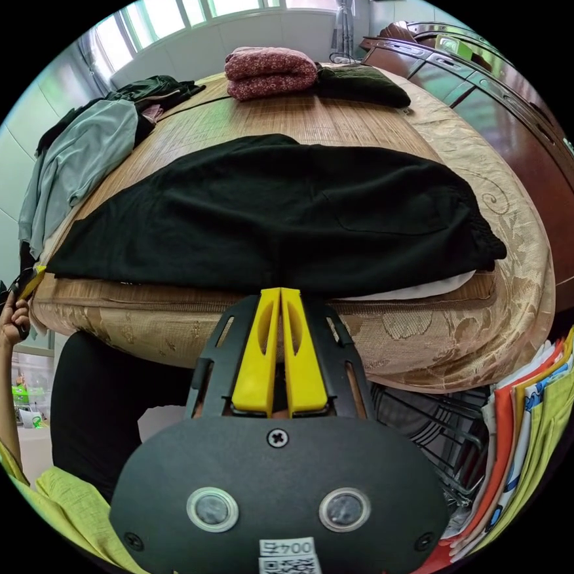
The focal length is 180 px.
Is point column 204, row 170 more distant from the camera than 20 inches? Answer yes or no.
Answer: no
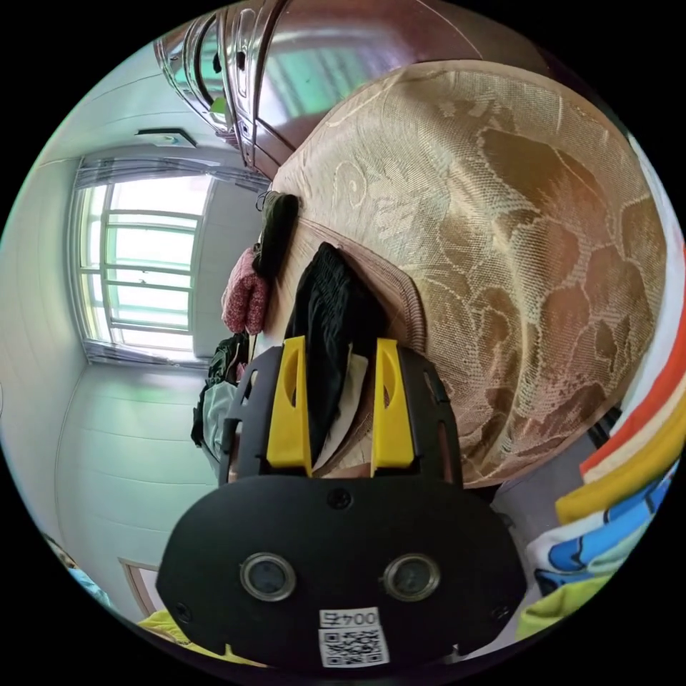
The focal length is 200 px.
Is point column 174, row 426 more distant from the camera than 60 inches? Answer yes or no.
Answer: yes
